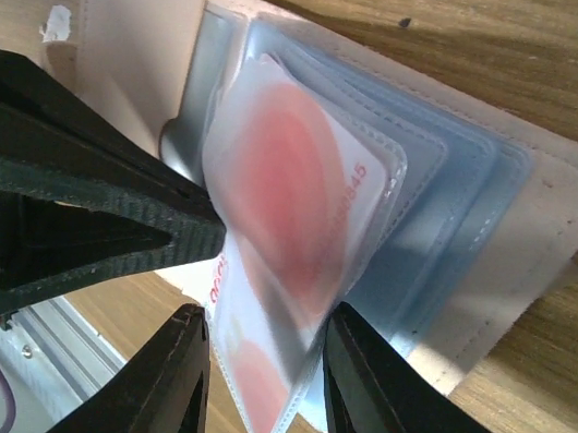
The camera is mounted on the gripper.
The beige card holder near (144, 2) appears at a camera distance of fourteen centimetres.
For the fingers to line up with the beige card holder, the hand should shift four centimetres left.
